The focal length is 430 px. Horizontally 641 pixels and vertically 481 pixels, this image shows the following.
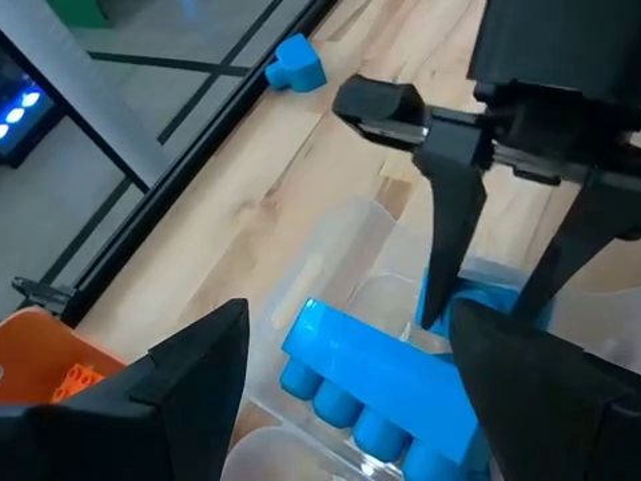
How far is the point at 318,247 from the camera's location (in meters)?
0.362

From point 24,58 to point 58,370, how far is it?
1.096 meters

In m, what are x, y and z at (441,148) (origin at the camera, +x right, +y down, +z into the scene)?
(0.050, -0.038, 0.181)

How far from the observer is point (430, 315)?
20.2 cm

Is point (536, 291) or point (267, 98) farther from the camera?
point (267, 98)

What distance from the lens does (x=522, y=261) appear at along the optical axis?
306mm

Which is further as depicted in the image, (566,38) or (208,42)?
(208,42)

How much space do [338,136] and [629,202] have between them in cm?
30.2

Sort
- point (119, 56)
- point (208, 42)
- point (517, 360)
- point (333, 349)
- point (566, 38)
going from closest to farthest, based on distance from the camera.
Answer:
point (517, 360) → point (566, 38) → point (333, 349) → point (208, 42) → point (119, 56)

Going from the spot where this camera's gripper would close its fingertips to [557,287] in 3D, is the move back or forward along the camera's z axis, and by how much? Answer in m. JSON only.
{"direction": "forward", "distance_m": 0.063}

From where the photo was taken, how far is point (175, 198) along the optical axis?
1.458 ft

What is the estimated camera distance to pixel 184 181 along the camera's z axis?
1.475ft

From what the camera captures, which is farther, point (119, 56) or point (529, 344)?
point (119, 56)

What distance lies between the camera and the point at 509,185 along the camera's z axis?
0.344 m

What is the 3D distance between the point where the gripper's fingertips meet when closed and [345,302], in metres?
0.220

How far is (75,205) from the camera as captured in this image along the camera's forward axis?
1930mm

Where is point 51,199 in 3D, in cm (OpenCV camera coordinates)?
(-127.7, -19.3, 200.3)

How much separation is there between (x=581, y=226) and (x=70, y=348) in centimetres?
34.6

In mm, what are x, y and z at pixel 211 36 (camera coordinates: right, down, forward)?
(-602, -1123, 2367)

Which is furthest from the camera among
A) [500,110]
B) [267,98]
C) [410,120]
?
[267,98]

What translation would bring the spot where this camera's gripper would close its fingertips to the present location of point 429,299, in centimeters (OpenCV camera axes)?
(4.3, 0.7, 9.0)

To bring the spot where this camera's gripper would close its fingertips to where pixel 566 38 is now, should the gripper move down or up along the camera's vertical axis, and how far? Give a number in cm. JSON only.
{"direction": "up", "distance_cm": 7.6}

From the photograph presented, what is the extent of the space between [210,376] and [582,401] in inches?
2.32

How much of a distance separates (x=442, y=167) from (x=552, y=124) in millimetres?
42

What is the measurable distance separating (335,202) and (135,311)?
203 millimetres

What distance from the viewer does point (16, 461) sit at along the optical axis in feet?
0.119

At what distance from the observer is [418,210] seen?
35.5cm
